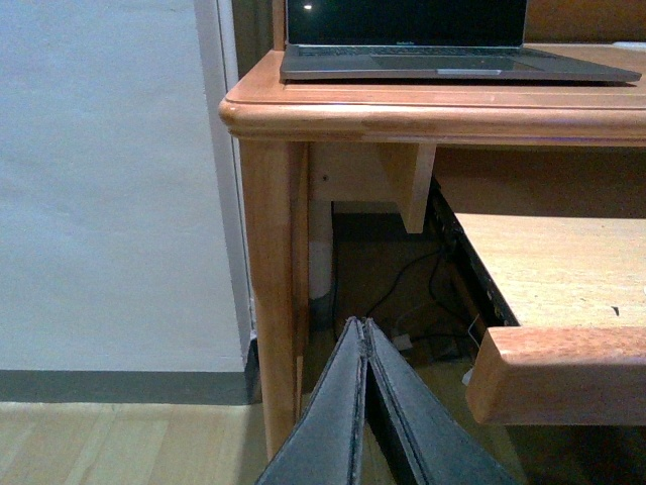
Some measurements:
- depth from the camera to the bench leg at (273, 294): 0.37m.
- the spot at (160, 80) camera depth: 0.55m.
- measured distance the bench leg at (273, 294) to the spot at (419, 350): 0.79m.
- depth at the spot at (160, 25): 0.52m.
